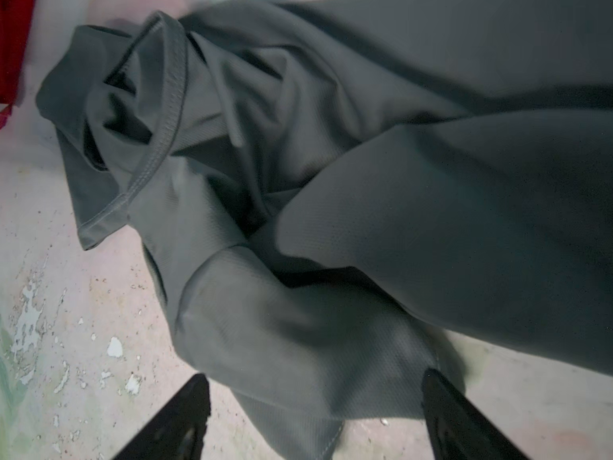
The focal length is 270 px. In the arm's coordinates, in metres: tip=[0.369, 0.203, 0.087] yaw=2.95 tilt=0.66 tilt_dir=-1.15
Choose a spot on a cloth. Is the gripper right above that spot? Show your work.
Cloth: at (449, 110)
Spot straight below the gripper: (326, 364)
Error right in the picture ≈ 0.051 m
Error up in the picture ≈ 0.110 m
Picture right, in the arm's axes = (cos(yaw), sin(yaw)) = (cos(2.95), sin(2.95)) = (-0.982, 0.190)
Picture up, in the arm's axes = (-sin(yaw), cos(yaw)) = (-0.190, -0.982)
Move = error right × picture right + error up × picture up = 0.051 × (-0.982, 0.190) + 0.110 × (-0.190, -0.982) = (-0.071, -0.098) m
Target = tip + move = (0.369, 0.203) + (-0.071, -0.098) = (0.298, 0.105) m
Length of the move = √((-0.071)² + (-0.098)²) = 0.121 m
Lined up (within 0.02 m)? 0.121 ≥ 0.02, so no
